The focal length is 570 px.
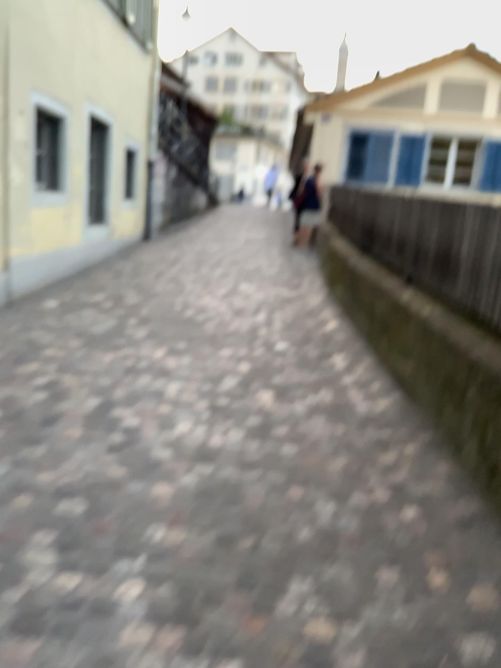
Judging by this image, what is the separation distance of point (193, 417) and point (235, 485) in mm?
737

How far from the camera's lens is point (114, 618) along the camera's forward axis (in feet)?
5.73

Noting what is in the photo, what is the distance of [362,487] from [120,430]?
127cm

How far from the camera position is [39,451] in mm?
2664

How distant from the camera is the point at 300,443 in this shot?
3.05 m

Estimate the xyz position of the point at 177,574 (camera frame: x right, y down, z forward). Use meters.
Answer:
(-0.25, 0.86, 1.96)

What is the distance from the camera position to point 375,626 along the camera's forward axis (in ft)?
6.02

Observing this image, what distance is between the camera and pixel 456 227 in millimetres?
3287

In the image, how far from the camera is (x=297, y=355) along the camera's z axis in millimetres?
4570

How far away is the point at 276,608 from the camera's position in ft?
6.12

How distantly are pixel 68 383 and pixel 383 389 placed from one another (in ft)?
6.80

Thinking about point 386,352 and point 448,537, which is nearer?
point 448,537

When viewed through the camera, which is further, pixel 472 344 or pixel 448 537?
pixel 472 344

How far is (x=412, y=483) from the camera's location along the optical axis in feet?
8.84

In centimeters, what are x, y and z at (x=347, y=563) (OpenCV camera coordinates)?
(37, 89, 213)

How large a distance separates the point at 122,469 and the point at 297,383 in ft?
5.43

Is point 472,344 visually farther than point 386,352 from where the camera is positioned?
No

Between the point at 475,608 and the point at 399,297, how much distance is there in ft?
7.41

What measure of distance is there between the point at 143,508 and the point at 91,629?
631 mm

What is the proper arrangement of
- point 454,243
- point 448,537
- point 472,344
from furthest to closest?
point 454,243 > point 472,344 > point 448,537

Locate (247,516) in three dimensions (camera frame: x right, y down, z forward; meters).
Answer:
(-0.01, 0.79, 2.35)

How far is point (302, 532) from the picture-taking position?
2.29m

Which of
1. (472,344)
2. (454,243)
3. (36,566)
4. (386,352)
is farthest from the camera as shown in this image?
(386,352)
